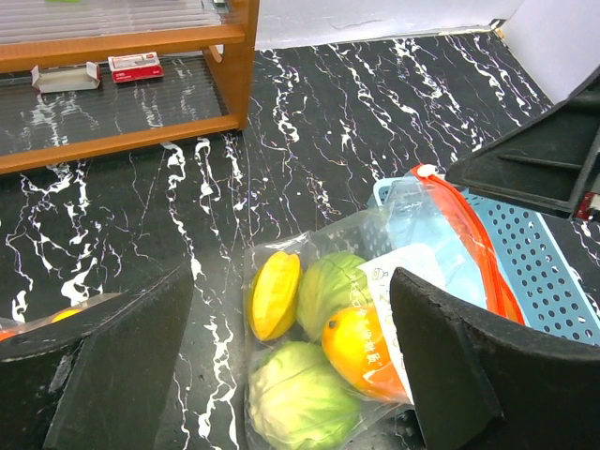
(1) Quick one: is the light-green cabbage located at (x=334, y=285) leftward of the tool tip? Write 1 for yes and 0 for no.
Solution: 0
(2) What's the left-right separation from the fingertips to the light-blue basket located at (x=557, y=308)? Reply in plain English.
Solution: 12.0 in right.
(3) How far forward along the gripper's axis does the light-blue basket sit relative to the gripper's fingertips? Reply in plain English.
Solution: Around 4.7 in to go.
